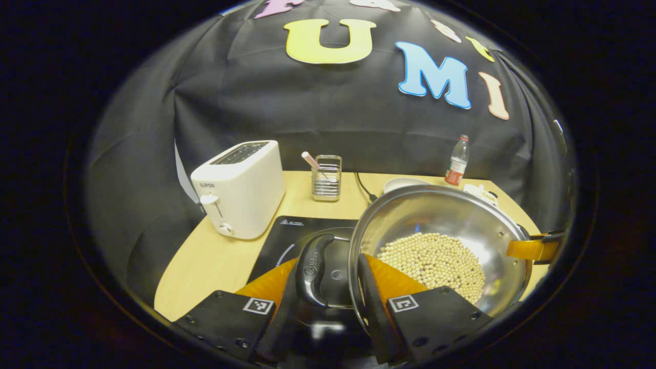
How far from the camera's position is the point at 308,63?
1.317 feet

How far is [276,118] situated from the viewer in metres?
0.503

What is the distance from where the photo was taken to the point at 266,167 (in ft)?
1.120

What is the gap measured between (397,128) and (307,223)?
0.486m

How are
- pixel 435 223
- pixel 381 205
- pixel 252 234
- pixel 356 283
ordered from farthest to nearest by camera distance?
pixel 252 234, pixel 435 223, pixel 381 205, pixel 356 283

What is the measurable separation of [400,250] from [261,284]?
189 mm

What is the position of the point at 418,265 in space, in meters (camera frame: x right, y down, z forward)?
(0.123, 0.122, 0.176)

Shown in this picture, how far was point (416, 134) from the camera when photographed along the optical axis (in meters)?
0.526

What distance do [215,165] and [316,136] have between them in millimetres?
370

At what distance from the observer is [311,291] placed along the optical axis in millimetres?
94

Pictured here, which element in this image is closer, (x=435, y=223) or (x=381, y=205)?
(x=381, y=205)

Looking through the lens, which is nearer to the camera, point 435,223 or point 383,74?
point 435,223

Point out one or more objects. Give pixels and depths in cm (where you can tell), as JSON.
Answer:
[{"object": "utensil rack", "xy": [326, 177], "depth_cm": 44.9}, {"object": "induction cooktop", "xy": [302, 241]}, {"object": "pot", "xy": [438, 246], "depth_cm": 19.9}, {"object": "toaster", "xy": [240, 189], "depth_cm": 25.2}]

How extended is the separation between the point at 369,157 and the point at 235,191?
48.2 cm

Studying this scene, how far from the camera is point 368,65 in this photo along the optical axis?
0.405 m

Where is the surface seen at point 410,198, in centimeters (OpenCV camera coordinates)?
(12.0, 1.9, 21.7)

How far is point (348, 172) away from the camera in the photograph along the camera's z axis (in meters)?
0.611

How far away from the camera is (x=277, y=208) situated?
423 millimetres
